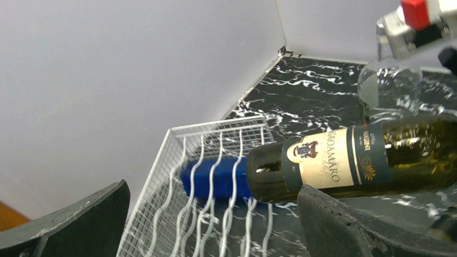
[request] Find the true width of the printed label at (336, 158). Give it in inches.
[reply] 2.3 in
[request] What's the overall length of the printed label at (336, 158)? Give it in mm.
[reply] 97 mm
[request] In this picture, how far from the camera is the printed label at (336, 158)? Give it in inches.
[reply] 11.1 in
